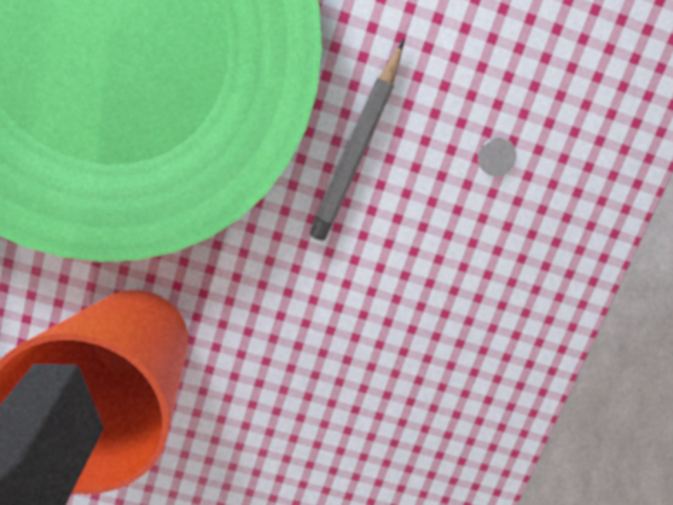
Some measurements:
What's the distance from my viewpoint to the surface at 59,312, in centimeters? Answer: 37.8cm
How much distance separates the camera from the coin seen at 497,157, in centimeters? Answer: 34.5cm
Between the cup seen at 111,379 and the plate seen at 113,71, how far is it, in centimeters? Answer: 17.5cm
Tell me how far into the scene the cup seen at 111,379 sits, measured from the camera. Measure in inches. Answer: 14.9in
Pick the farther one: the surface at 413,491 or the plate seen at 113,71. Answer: the surface at 413,491
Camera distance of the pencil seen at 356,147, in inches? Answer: 13.3in
